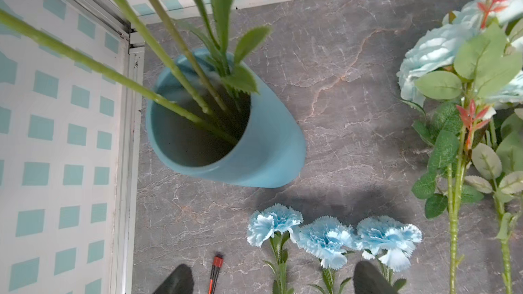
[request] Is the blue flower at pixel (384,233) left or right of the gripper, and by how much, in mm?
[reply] 127 millimetres to the right
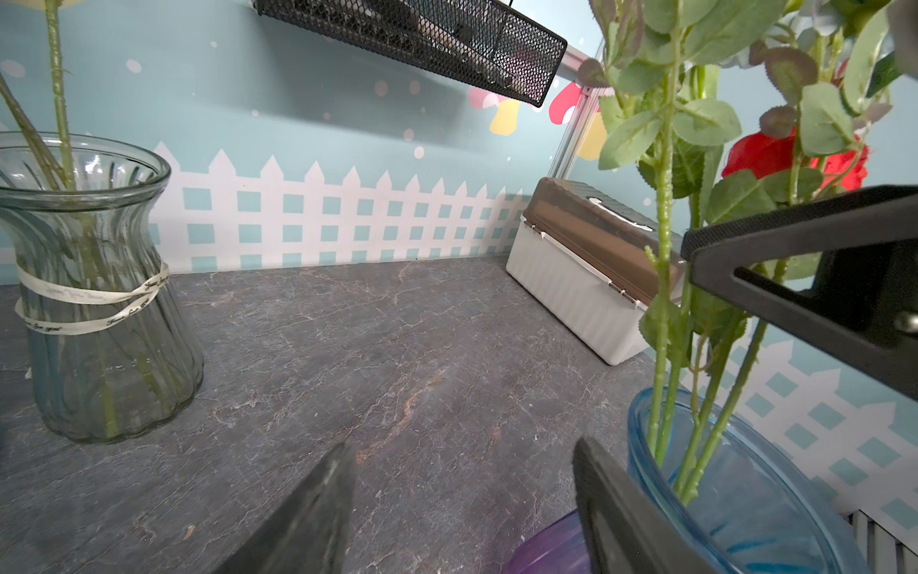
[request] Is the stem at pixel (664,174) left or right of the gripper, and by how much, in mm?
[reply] 101 millimetres to the right
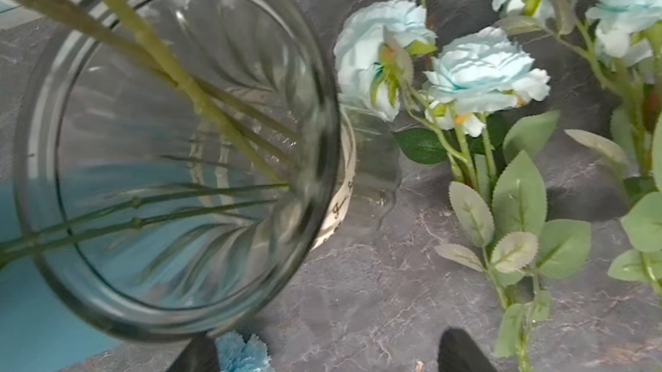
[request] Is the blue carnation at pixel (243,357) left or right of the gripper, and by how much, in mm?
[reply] 60 millimetres to the left
